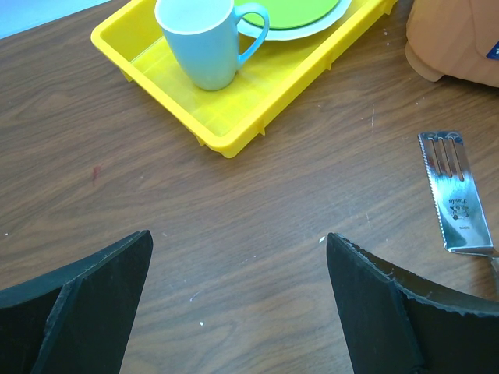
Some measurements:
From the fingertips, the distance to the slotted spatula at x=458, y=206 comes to 28 centimeters.
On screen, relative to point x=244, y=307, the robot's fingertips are higher.
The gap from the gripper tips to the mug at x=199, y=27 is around 28 centimeters.
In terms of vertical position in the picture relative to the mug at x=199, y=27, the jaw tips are further down.
